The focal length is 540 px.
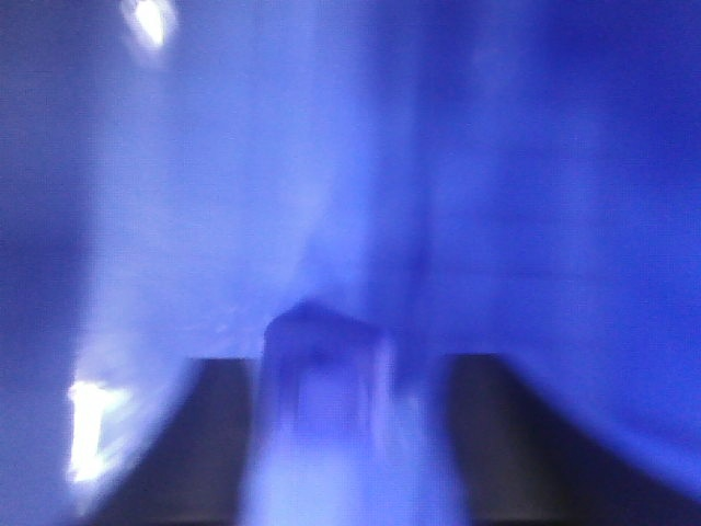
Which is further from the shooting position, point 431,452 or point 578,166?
point 578,166

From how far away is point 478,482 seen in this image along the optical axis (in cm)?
8.0

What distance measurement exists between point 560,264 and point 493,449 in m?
0.156

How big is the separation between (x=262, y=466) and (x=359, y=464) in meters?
0.031

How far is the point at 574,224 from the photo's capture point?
223 millimetres

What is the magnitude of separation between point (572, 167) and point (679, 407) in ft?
0.329

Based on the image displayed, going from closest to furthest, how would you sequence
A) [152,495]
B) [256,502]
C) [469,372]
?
[152,495], [469,372], [256,502]

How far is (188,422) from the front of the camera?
0.084 meters

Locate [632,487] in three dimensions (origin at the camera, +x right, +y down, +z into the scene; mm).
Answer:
(33, 29, 64)

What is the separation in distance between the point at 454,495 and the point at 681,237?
125 millimetres

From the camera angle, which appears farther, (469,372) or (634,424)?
(634,424)

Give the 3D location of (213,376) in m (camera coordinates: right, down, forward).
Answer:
(-0.025, 0.024, 0.099)

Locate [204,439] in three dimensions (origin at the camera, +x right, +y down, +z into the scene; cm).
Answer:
(-2.2, 2.9, 8.0)

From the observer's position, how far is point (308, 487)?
0.172 metres

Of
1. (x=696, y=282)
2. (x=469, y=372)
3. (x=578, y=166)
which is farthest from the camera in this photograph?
(x=578, y=166)

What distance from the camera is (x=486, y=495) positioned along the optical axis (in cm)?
7.5

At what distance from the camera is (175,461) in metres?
0.075

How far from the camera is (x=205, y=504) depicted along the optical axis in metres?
0.068

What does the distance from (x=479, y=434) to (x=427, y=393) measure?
0.099 metres

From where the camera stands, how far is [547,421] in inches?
3.19

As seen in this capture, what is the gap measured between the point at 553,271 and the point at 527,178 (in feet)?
0.139

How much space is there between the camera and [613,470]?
68mm

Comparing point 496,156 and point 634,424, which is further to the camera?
point 496,156
